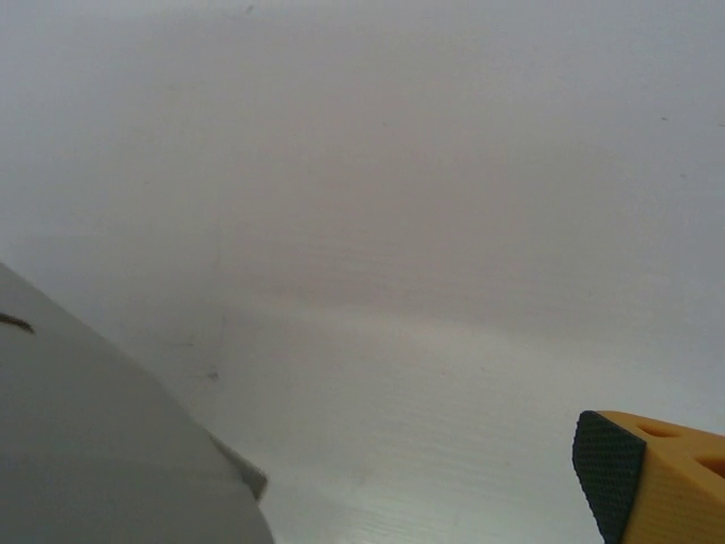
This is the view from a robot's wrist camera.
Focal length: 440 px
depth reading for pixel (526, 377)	17.4 cm
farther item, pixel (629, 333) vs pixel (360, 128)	pixel (360, 128)
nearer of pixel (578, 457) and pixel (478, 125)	pixel (578, 457)
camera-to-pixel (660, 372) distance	16.0 cm
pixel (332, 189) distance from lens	21.3 cm
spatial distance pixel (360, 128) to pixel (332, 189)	3.3 cm
